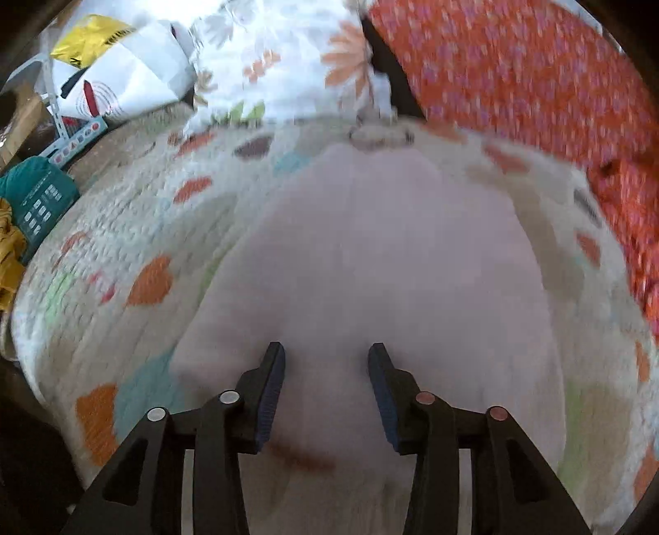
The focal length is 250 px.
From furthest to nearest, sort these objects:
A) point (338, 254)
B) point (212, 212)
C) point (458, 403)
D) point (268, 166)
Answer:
point (268, 166) > point (212, 212) > point (338, 254) > point (458, 403)

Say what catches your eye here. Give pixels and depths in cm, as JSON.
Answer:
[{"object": "heart-patterned quilt", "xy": [124, 231], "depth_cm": 26.0}, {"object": "pale pink small garment", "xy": [371, 264], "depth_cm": 14.9}]

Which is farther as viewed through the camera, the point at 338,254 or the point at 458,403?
the point at 338,254

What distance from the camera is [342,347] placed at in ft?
0.410

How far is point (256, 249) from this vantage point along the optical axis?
0.151 m

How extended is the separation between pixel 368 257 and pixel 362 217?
0.123ft

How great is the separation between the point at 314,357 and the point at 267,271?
0.184 ft

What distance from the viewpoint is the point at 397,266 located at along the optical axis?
150 millimetres

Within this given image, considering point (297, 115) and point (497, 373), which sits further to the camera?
point (297, 115)

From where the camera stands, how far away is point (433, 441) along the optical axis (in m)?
0.056

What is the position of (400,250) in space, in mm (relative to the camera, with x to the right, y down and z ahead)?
(48, -20, 157)

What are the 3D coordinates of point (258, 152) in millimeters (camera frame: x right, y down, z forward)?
(-98, -192, 331)

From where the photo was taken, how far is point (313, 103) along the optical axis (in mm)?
355

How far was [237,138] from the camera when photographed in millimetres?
371

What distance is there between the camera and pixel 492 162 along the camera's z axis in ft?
0.898

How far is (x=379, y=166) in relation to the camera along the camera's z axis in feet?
0.727

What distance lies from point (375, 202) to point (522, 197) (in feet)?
0.713

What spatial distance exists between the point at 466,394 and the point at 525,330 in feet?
0.184
